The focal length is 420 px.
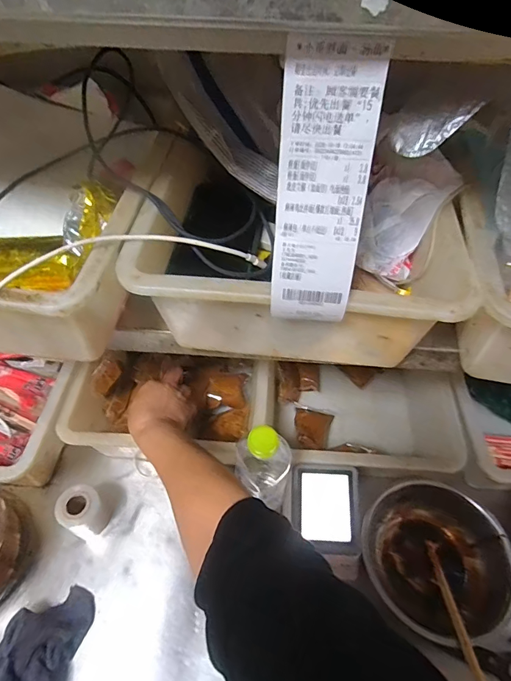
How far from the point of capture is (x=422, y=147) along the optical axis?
26.1 centimetres

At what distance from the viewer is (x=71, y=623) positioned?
50.1 cm

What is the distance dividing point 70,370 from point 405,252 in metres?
0.468

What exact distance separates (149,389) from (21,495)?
284mm

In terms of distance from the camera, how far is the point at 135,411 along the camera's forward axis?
53.4cm

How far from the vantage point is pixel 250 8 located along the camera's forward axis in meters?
0.195

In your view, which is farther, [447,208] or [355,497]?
[355,497]

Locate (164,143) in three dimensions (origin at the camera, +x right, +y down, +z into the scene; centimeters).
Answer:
(-9.9, -21.5, 45.3)

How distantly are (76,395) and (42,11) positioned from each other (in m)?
0.475

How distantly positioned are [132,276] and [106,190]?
12.3 centimetres

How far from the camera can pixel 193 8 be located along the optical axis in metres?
0.196

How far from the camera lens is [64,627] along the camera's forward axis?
1.623ft

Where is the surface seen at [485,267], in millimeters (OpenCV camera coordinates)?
(180, -57, 325)

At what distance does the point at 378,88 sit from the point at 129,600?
1.999ft

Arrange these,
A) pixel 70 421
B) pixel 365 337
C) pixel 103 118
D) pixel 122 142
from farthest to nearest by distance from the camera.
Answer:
pixel 70 421 > pixel 103 118 > pixel 122 142 > pixel 365 337

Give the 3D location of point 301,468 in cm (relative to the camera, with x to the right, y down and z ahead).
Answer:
(5.9, 16.4, 53.4)

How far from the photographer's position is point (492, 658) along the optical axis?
49.0cm

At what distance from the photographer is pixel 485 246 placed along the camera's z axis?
0.335 meters

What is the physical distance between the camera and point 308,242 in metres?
0.276

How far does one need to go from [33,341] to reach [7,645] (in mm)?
366

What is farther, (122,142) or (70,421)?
(70,421)

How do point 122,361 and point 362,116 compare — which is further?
point 122,361

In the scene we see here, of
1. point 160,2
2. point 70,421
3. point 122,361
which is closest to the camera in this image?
point 160,2
